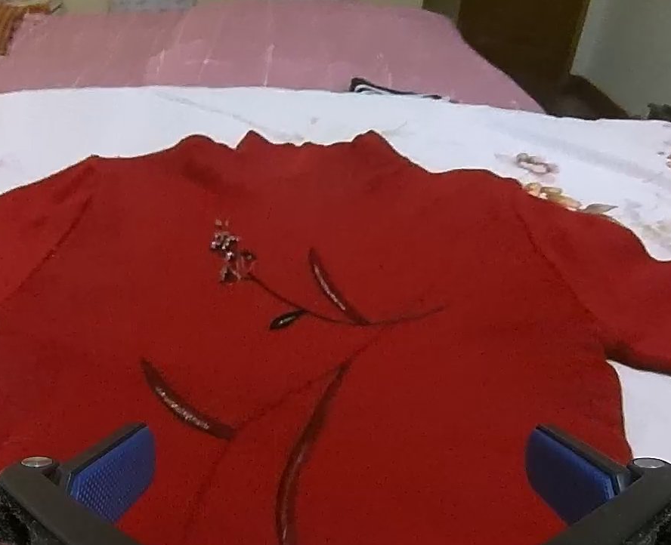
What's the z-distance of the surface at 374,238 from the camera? Around 39 centimetres
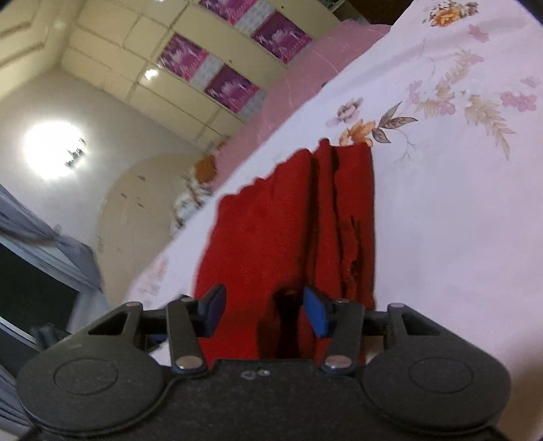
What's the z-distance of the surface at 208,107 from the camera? Around 248 centimetres
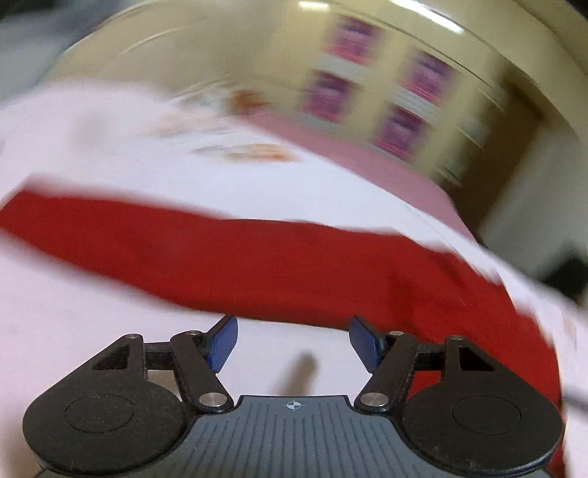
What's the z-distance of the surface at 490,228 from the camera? Around 303 centimetres
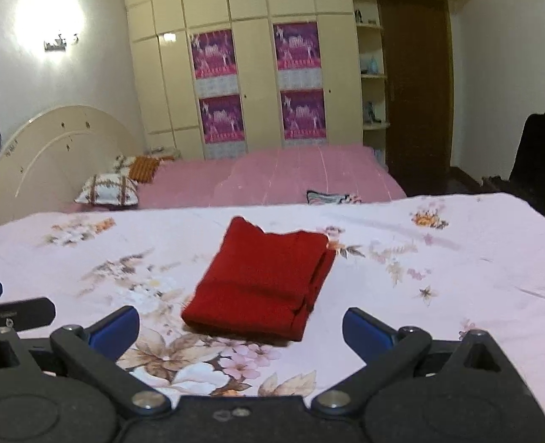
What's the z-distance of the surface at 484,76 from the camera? Around 240 centimetres
